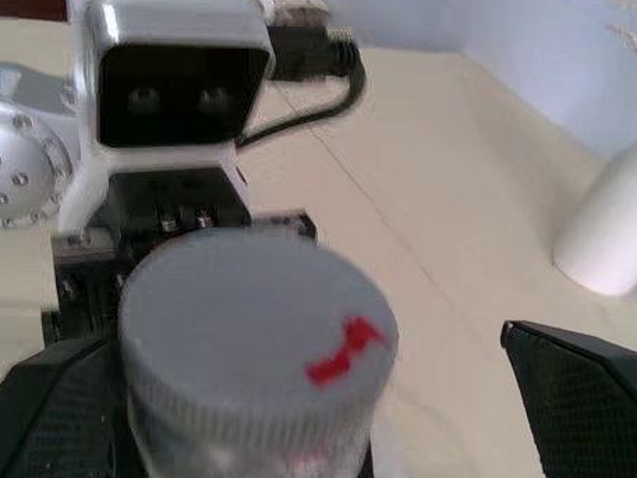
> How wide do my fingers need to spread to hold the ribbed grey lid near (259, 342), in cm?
4 cm
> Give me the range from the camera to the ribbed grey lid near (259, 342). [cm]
9 cm
